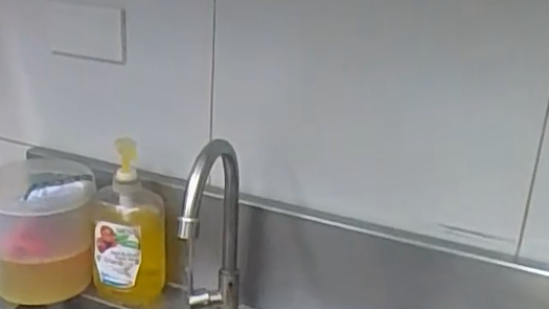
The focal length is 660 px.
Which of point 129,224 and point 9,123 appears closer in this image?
point 129,224

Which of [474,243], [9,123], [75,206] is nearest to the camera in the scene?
[474,243]

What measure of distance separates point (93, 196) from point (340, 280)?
0.328 metres

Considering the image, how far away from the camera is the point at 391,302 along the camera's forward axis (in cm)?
79.4

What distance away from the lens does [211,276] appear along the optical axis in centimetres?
91.5

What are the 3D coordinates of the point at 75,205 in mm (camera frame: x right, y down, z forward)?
(-246, 64, 831)

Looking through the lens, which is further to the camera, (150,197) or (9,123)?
(9,123)

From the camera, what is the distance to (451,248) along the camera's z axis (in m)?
0.752

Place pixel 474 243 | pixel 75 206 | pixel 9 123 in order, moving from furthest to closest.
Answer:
pixel 9 123 → pixel 75 206 → pixel 474 243

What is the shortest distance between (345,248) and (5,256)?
1.394 ft

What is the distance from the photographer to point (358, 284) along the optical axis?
80.7 centimetres

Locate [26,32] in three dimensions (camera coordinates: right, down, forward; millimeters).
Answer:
(-348, -170, 950)

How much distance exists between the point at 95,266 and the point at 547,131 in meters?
0.578

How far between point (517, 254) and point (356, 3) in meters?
0.358

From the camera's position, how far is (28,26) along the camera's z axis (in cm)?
94.7

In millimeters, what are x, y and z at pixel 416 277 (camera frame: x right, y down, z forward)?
(167, 144, 769)

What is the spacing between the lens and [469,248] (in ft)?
2.455

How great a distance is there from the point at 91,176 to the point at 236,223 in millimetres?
201

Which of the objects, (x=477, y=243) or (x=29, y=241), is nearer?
(x=477, y=243)

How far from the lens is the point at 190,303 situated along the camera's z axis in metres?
0.832

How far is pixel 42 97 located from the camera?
97.8 centimetres

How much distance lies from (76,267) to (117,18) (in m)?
0.329

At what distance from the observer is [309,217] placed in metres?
0.800
